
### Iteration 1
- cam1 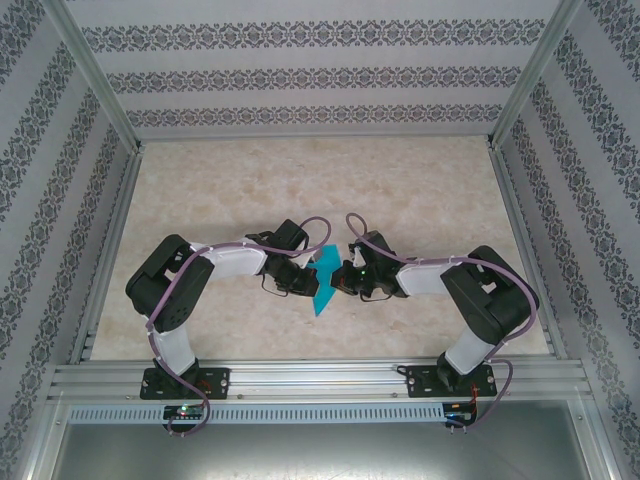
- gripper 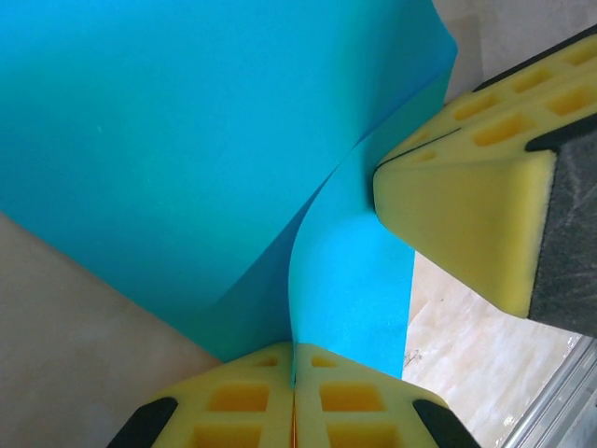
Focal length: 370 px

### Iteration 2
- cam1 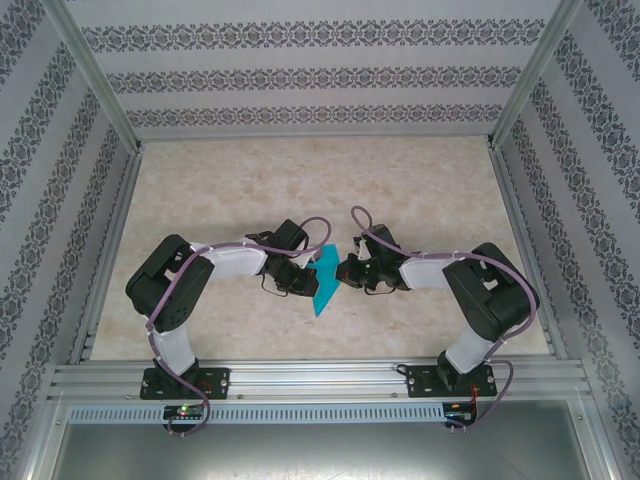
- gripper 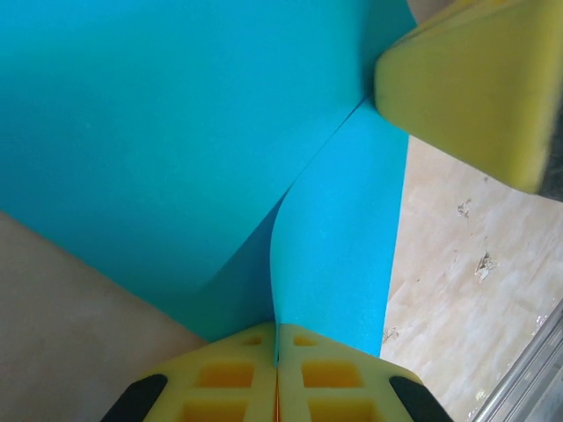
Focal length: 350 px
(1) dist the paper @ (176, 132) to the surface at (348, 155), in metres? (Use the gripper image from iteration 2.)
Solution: Approximately 0.045 metres.
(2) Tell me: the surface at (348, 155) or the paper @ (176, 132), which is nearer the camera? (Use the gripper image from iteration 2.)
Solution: The paper @ (176, 132).
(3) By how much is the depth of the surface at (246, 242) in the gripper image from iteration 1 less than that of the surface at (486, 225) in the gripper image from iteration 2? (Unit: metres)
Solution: 0.067 metres.
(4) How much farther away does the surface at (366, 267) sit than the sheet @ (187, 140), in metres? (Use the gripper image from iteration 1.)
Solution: Approximately 0.033 metres.
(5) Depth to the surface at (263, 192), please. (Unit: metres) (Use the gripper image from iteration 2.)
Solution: Approximately 0.080 metres.
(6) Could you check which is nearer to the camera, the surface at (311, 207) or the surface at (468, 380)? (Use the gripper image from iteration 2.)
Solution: The surface at (311, 207).
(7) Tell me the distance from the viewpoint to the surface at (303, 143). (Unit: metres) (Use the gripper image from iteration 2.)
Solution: Approximately 0.082 metres.
